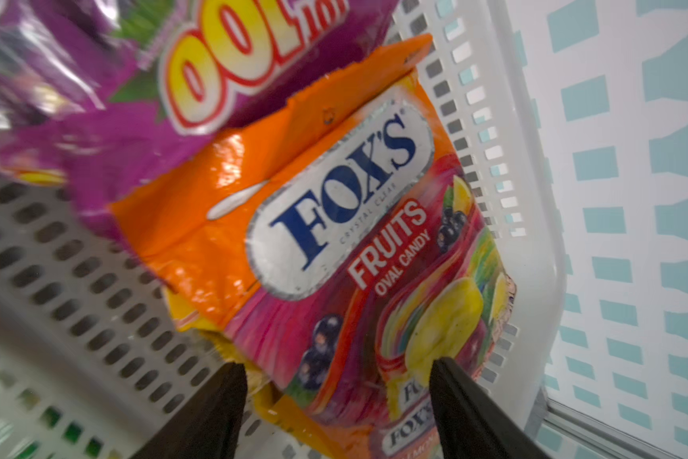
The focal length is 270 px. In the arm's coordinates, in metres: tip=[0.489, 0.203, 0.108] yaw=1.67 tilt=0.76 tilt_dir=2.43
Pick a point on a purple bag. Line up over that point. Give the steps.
Purple bag: pixel (133, 76)
Going straight down, the gripper lands at: (333, 378)
Gap right in the image ~ -0.062 m
Gap up in the image ~ 0.093 m
Image right, in the arm's axes = (cos(yaw), sin(yaw)) = (cos(1.67), sin(1.67)) = (-0.099, 0.995)
Image up, in the arm's axes = (-sin(yaw), cos(yaw)) = (-0.995, -0.099)
Move = gap right * image right + gap up * image up = -0.062 * (-0.099, 0.995) + 0.093 * (-0.995, -0.099) = (-0.086, -0.071) m
Target = tip + move = (0.489, 0.203) + (-0.086, -0.071) = (0.403, 0.132) m
Length of the move = sqrt((-0.086)**2 + (-0.071)**2) = 0.112 m
Lined up before moving (within 0.02 m)? 0.112 >= 0.02, so no
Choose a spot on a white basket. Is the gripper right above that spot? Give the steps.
White basket: pixel (75, 349)
Going straight down, the gripper lands at: (333, 378)
Gap right in the image ~ -0.086 m
Gap up in the image ~ -0.002 m
Image right, in the arm's axes = (cos(yaw), sin(yaw)) = (cos(1.67), sin(1.67)) = (-0.099, 0.995)
Image up, in the arm's axes = (-sin(yaw), cos(yaw)) = (-0.995, -0.099)
Move = gap right * image right + gap up * image up = -0.086 * (-0.099, 0.995) + (-0.002) * (-0.995, -0.099) = (0.011, -0.085) m
Target = tip + move = (0.489, 0.203) + (0.011, -0.085) = (0.500, 0.118) m
Length of the move = sqrt(0.011**2 + (-0.085)**2) = 0.086 m
Lined up (within 0.02 m)? 0.086 >= 0.02, so no
